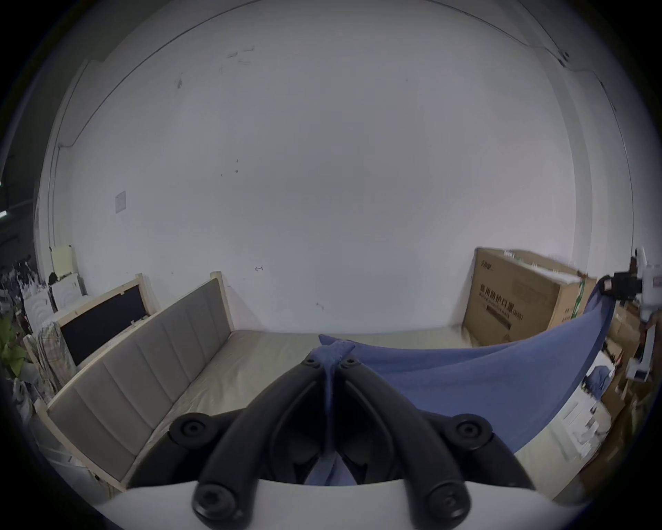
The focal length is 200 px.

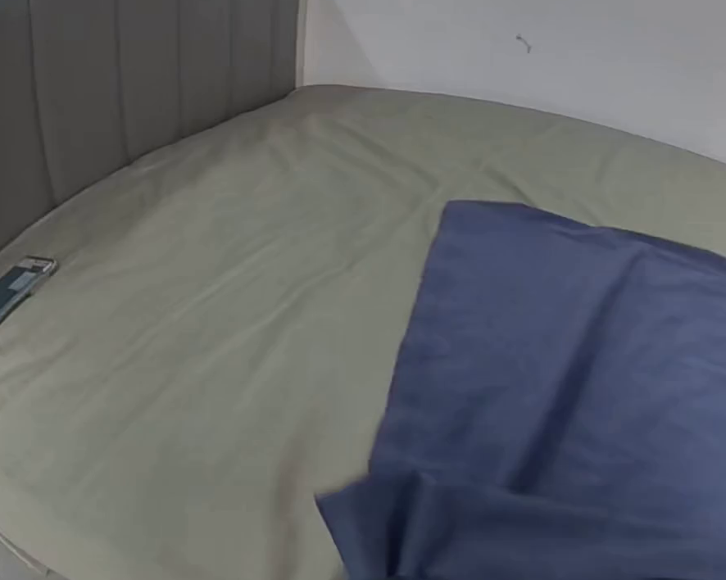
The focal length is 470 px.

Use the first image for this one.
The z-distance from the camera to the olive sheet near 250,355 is 904 mm.
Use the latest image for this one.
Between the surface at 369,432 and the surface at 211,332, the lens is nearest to the surface at 369,432.
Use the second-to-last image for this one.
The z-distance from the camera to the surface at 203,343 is 814 mm.
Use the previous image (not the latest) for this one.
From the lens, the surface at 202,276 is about 1092 mm away.
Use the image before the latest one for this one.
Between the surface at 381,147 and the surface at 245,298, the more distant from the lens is the surface at 245,298.
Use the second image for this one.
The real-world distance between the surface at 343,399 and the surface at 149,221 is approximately 390 mm.
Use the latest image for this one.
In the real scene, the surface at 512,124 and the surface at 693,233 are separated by 497 mm, point to point.
